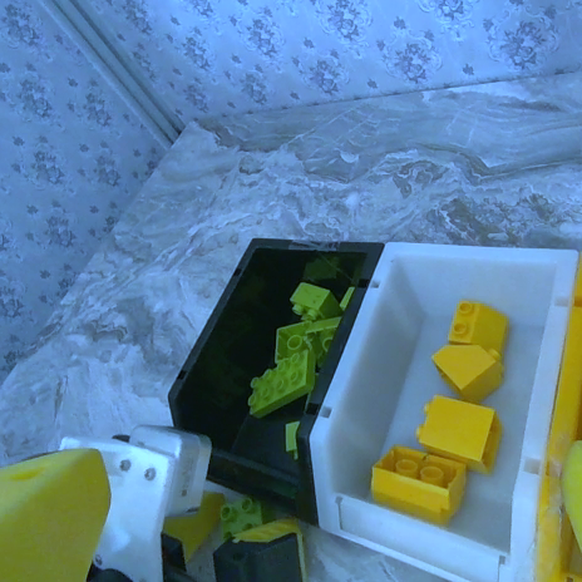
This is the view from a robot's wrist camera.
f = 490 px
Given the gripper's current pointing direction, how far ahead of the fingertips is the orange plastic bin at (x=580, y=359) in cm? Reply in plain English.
About 12.9 cm, forward only.
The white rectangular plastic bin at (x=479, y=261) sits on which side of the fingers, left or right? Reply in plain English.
Right, as far as I can tell.
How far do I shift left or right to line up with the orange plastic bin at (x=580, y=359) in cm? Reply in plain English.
Probably 12.1 cm to the right.
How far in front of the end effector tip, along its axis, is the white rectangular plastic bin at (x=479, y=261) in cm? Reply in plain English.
20.8 cm forward.
